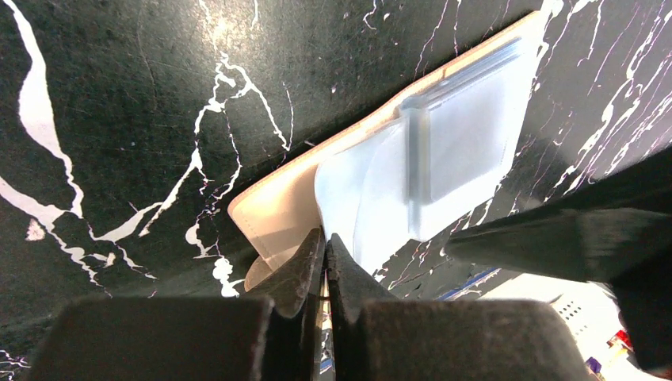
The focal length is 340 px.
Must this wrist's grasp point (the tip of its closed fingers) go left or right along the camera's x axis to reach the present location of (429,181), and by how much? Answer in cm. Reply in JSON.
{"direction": "right", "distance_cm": 5.0}

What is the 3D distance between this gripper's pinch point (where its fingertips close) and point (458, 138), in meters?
0.07

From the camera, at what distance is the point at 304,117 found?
121 millimetres

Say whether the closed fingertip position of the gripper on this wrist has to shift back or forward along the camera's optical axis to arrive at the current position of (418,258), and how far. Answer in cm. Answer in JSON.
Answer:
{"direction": "forward", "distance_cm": 9.5}

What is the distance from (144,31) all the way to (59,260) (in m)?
0.07

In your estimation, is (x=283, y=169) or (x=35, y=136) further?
(x=283, y=169)

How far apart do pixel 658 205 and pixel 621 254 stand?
3.1 cm

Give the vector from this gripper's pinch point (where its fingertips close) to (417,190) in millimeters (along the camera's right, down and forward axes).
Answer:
(45, -19, 17)

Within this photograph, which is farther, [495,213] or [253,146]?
[495,213]

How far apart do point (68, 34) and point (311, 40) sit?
6.1 centimetres

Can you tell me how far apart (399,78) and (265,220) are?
7.6cm

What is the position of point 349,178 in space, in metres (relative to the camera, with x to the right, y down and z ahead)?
(0.008, -0.006, 0.141)

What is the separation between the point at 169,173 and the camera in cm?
10.7

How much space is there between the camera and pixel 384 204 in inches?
6.49

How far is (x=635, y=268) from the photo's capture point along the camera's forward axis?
14.3cm

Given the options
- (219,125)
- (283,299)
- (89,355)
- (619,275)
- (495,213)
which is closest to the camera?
(89,355)

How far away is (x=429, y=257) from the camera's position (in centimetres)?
25.5

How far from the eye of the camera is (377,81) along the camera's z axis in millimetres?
128

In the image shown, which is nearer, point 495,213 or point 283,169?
point 283,169

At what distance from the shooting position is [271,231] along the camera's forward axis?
5.46 inches

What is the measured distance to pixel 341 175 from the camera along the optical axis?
138mm

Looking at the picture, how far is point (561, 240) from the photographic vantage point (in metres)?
0.14

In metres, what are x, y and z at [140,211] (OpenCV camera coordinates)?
(-0.061, 0.006, 0.109)

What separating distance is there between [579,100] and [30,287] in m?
0.30

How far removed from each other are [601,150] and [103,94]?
0.39 metres

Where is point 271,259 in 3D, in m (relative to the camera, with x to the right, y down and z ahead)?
(-0.025, 0.029, 0.149)

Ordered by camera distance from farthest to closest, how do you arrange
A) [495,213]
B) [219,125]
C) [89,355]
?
1. [495,213]
2. [219,125]
3. [89,355]
